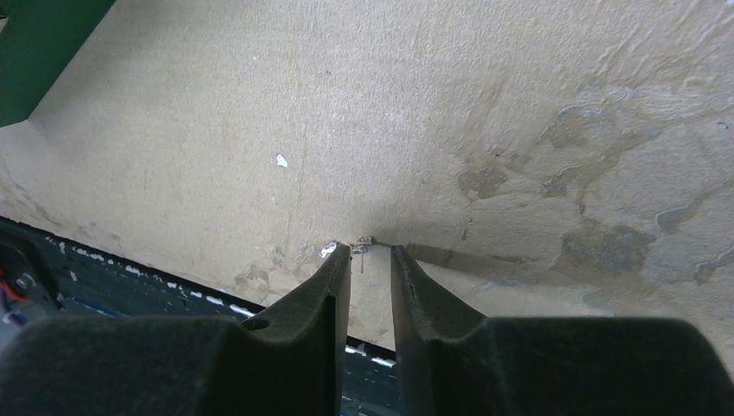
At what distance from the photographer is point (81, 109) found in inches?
7.48

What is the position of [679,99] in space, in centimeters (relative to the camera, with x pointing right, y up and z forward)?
(7.7, 2.9, 9.4)

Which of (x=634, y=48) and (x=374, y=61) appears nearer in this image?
(x=634, y=48)

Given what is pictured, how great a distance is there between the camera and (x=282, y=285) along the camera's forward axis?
199mm

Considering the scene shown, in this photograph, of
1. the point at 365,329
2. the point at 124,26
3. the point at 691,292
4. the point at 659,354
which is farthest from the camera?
the point at 365,329

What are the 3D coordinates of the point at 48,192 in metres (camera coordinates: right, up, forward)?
(-0.219, 0.014, 0.250)

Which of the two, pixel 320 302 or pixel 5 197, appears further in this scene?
pixel 5 197

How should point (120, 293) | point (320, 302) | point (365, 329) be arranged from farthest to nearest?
point (120, 293)
point (365, 329)
point (320, 302)

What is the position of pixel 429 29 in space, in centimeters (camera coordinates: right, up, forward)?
(1.6, 5.3, 10.8)

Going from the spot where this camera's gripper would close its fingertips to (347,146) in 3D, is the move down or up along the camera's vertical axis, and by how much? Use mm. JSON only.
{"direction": "up", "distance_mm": 40}

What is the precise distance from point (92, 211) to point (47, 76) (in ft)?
0.30

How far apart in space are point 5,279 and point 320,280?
0.38 metres

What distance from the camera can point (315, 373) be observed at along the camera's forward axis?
6.4 cm

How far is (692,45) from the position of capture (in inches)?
3.45

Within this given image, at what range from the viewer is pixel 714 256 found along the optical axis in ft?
0.36

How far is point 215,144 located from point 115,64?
0.06 meters

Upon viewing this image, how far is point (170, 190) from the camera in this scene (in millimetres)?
196

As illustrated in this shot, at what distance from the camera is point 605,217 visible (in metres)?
0.12

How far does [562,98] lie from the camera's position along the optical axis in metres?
0.10

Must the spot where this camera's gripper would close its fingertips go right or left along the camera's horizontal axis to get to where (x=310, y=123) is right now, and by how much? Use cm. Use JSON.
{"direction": "left", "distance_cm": 2.2}

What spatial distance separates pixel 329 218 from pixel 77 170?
0.561 ft

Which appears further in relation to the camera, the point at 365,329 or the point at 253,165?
the point at 365,329

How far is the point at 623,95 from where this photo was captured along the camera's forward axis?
0.321ft

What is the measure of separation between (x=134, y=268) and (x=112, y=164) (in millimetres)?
83

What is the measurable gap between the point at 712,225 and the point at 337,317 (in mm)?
108

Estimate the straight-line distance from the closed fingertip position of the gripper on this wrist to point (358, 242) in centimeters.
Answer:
1.3

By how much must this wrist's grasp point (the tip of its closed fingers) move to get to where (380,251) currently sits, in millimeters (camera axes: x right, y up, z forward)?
(4, -1, 10)
